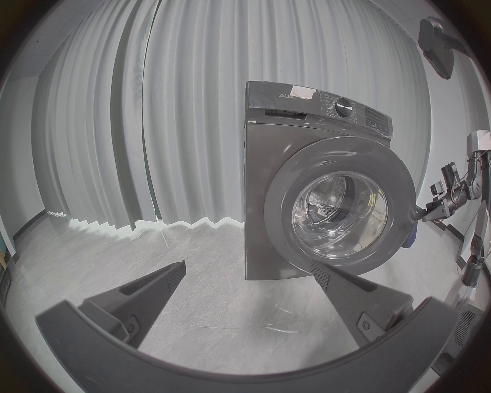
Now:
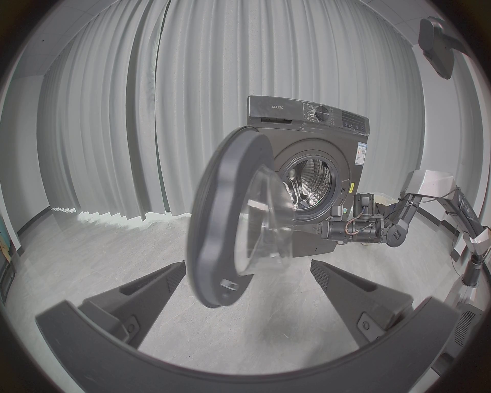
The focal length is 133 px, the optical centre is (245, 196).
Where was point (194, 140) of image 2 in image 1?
[186, 141]
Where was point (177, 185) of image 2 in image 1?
[168, 191]
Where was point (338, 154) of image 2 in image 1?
[359, 160]
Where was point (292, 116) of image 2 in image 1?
[307, 108]
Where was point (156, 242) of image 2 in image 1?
[145, 256]
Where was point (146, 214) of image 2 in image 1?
[136, 222]
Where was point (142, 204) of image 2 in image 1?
[131, 212]
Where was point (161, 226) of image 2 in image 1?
[152, 236]
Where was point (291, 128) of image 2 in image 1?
[305, 125]
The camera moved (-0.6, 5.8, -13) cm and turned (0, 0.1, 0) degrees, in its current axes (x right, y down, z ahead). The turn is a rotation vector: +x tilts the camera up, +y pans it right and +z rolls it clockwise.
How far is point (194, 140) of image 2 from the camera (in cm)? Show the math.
Same point in image 1: (186, 141)
Lens distortion: too large to triangulate
Estimated depth ≈ 94.2 cm
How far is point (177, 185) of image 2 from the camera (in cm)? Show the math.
Same point in image 1: (168, 191)
Lens distortion: too large to triangulate
Estimated depth ≈ 107.3 cm
